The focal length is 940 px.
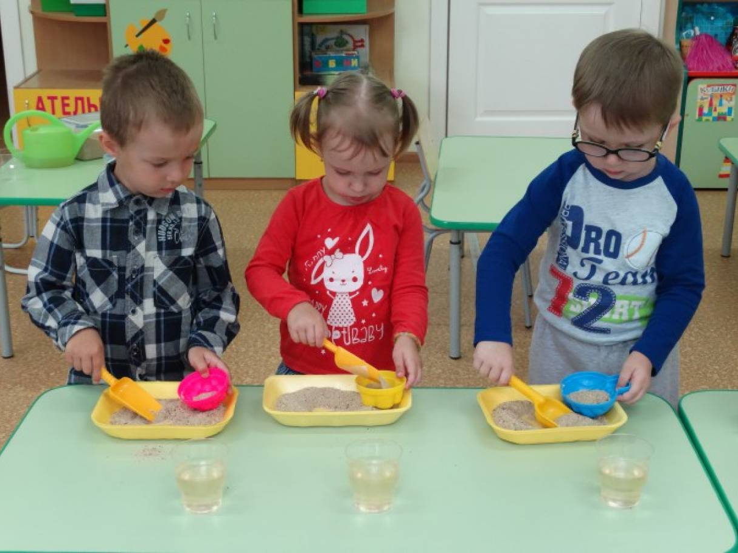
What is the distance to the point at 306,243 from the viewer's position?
1.61 m

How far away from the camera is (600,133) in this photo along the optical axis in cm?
133

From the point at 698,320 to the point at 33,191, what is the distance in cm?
220

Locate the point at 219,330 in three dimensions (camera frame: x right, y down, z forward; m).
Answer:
(-0.24, 0.09, 1.50)

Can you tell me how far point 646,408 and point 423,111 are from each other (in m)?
3.57

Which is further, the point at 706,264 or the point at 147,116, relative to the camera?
the point at 706,264

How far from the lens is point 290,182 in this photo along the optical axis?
15.1ft

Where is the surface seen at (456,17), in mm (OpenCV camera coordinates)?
(441, -1304, 4730)

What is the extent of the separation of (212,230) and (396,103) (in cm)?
36

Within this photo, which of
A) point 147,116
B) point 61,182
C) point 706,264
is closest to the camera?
point 147,116

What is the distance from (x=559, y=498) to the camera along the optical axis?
112cm

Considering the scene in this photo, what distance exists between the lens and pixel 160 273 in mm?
1499

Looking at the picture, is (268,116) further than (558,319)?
Yes

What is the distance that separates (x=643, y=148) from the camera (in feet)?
4.39

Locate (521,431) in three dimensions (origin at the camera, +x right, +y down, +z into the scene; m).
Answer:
(0.20, 0.20, 1.22)

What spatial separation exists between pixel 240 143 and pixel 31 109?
955mm

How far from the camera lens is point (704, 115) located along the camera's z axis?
14.8 feet

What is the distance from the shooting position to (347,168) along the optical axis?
147cm

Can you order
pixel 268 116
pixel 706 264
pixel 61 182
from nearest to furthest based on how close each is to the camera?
pixel 61 182, pixel 706 264, pixel 268 116

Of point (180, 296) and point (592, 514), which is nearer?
point (592, 514)

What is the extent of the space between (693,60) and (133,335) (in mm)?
3809

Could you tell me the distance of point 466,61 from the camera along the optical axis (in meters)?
4.79

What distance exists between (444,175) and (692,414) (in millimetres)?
1573
